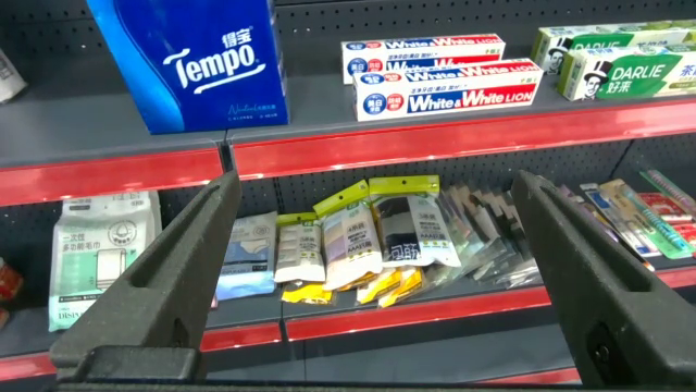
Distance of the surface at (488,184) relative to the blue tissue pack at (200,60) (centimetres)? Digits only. 73.1
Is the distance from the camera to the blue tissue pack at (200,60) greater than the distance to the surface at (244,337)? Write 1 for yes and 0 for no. 0
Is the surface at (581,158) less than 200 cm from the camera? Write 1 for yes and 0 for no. 1
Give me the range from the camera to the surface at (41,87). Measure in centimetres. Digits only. 50.4
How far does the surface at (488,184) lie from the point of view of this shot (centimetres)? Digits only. 87.6
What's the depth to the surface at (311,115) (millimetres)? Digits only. 413
